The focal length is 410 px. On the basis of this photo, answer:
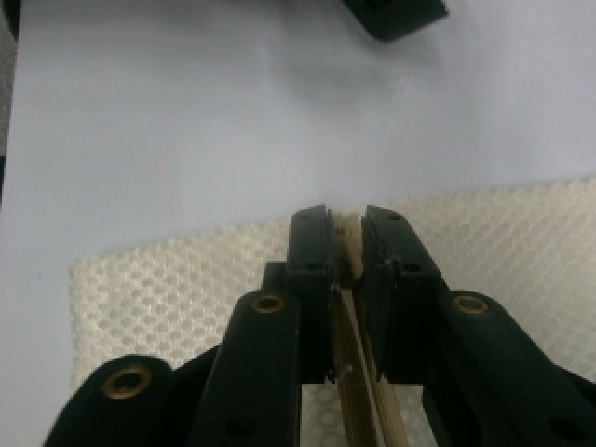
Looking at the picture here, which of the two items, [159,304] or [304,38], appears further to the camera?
[304,38]

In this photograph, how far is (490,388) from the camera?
0.048 metres

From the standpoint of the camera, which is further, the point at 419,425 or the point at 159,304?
the point at 159,304

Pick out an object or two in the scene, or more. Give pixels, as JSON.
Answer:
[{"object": "mesh laundry bag", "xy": [565, 270]}]

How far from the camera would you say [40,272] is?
0.131 metres

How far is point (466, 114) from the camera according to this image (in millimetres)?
151

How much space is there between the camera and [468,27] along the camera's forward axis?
0.545 ft

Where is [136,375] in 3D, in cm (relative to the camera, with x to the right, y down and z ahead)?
(-2.2, 2.1, 5.5)

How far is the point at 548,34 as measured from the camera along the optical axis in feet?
0.540

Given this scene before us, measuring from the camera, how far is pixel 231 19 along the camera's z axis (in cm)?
16.8

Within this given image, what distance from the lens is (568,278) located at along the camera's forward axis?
12.7 cm

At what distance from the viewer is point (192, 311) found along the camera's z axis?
122 mm

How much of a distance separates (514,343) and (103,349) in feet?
0.361

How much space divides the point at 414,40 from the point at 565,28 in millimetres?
64

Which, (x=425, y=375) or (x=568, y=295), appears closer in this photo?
(x=425, y=375)

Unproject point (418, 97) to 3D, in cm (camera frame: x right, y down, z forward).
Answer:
(4.6, -4.8, 15.4)

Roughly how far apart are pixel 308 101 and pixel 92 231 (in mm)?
89

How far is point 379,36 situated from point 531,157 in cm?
7.0
